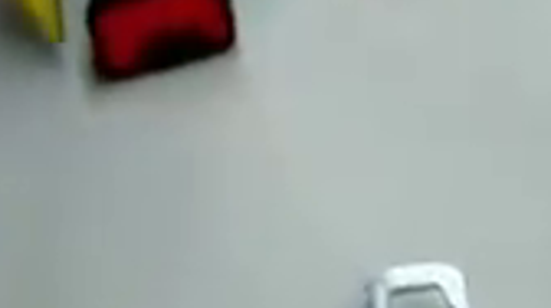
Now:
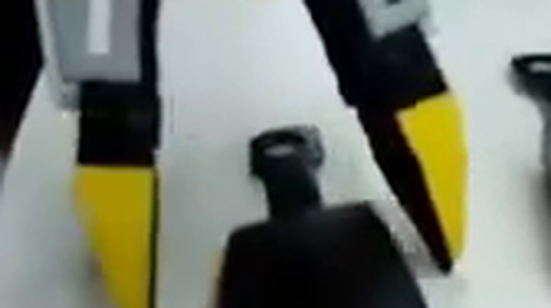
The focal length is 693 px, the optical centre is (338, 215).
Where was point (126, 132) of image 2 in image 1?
out of view
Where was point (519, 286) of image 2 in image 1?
out of view
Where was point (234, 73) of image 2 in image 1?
out of view
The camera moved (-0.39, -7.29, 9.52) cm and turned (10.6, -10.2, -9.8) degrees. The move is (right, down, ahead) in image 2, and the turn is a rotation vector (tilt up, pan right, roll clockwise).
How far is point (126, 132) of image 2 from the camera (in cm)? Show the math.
In image 1: out of view, so can't triangulate
Estimated depth ≈ 17.7 cm
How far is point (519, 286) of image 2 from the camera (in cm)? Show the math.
In image 1: out of view, so can't triangulate
Estimated depth ≈ 20.2 cm
